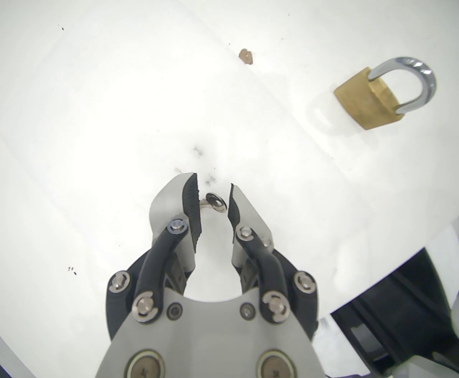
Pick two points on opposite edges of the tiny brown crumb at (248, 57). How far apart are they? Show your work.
True span ≈ 1.5 cm
Edge pixels: (240, 50), (253, 62)
Span in the image = √((253 - 240)² + (62 - 50)²) = 18 px
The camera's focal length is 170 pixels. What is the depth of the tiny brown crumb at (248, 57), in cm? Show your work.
Distance = focal length · true span / span in the image = 170 · 1.5 / 18 = 14.2 cm
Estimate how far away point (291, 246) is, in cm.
15.4
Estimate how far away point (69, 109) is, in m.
0.145
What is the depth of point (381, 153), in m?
0.147
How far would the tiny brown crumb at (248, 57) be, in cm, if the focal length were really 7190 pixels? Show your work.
Distance = focal length · true span / span in the image = 7190 · 1.5 / 18 = 599.2 cm
